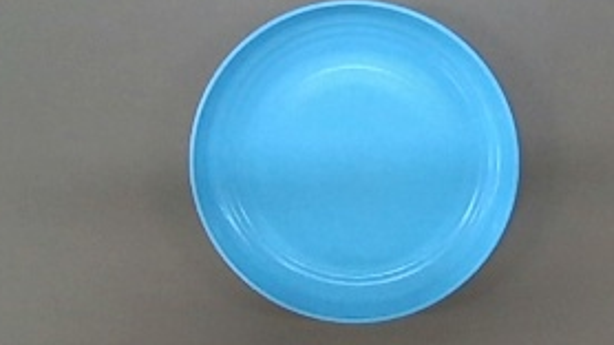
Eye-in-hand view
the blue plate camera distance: 0.526 m.
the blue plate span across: 0.195 m.
